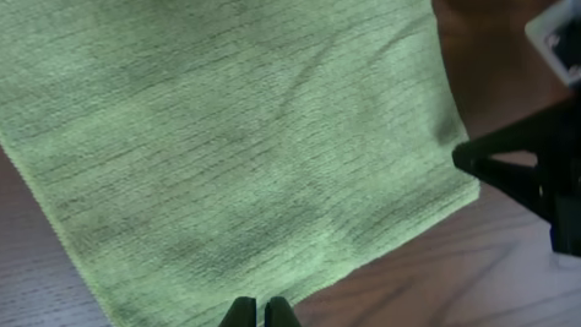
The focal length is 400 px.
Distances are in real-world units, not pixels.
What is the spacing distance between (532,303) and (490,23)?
26.0 cm

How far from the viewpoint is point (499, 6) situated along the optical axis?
35.1 centimetres

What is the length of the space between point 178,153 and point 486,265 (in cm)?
28.6

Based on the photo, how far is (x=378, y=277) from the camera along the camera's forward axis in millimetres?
318

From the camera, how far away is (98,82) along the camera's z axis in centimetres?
23.1

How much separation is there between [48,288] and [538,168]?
0.981 feet

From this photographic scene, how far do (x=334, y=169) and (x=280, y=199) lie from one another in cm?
4.7

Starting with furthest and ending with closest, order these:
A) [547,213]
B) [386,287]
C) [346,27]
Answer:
[386,287]
[346,27]
[547,213]

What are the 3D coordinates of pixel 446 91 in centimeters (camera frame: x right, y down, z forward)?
(12.5, -5.8, 33.4)

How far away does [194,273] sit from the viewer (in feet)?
0.852

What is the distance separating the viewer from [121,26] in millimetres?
235

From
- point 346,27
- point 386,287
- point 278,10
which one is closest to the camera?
point 278,10

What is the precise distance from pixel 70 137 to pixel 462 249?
1.040ft

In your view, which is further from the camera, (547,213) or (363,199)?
(363,199)

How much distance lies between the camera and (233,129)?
26.5cm

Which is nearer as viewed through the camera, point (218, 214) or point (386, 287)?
point (218, 214)

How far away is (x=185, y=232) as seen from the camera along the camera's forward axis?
0.841 ft

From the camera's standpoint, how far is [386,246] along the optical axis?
0.319 meters

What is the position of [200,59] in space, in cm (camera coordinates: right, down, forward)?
(-5.8, -6.7, 25.4)

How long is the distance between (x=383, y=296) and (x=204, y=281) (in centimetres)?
14.7

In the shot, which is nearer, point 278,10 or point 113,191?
point 113,191

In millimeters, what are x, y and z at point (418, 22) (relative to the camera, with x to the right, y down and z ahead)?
(98, -109, 319)

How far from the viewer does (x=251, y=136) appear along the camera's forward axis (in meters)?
0.271
